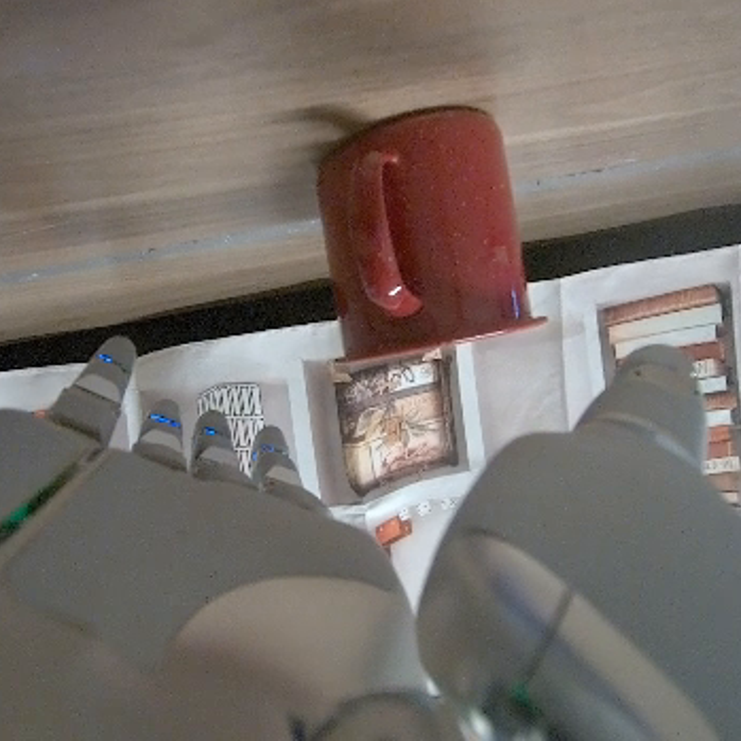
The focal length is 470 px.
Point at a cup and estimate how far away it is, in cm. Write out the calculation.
Pixel: (412, 181)
Edge pixels: (328, 248), (511, 212)
Apparent size = sqrt((511 - 328)^2 + (248 - 212)^2) = 187 px
Physical size: about 7.0 cm
Distance from the camera = focal length * physical size / apparent size = 470 * 7.0 / 187 = 17.6 cm
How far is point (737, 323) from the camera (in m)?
0.537
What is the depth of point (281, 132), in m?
0.166
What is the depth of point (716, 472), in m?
0.541
